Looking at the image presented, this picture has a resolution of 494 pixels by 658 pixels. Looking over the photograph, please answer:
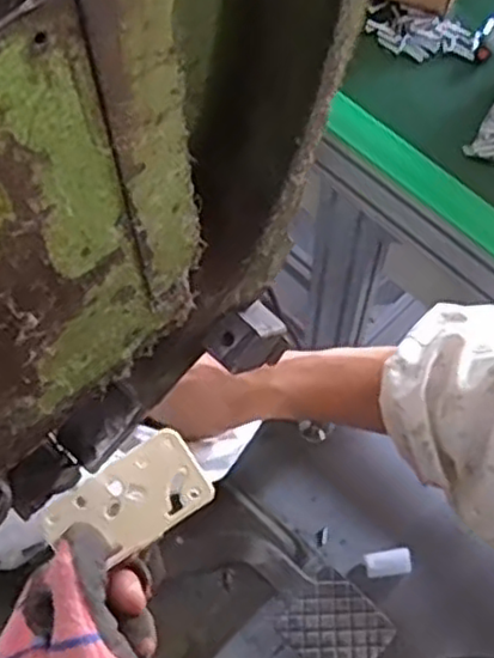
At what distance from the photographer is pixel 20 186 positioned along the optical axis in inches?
5.70

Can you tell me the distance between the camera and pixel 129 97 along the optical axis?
0.151 m

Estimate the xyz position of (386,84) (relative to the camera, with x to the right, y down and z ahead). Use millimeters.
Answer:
(147, -255, 820)

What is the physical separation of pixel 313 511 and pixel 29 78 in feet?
4.513

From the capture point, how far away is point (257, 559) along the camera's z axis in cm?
121.7

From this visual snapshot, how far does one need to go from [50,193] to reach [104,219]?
0.069ft

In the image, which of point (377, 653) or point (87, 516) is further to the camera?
point (377, 653)

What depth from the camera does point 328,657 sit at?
1.194 metres

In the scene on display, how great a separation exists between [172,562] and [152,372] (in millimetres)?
1048

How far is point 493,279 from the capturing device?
73.4cm

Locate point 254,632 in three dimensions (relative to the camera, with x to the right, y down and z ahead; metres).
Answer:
(0.013, 0.525, 1.324)

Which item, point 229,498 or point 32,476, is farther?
point 229,498

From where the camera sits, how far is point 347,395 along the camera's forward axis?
0.455 metres

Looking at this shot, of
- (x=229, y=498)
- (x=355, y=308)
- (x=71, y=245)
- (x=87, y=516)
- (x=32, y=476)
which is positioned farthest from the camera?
(x=229, y=498)

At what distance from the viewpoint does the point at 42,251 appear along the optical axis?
0.162 m

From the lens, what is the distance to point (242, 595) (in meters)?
1.276

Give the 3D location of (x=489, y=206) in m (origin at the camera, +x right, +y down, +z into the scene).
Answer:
(0.229, -0.115, 0.727)

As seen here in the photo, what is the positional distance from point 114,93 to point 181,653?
121.4 cm

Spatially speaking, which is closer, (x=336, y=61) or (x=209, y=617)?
(x=336, y=61)

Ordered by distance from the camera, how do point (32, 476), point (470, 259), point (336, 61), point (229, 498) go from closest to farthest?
point (336, 61), point (32, 476), point (470, 259), point (229, 498)

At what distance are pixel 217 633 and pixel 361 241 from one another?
723 millimetres

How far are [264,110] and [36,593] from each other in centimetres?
25.3

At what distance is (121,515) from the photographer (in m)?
0.377
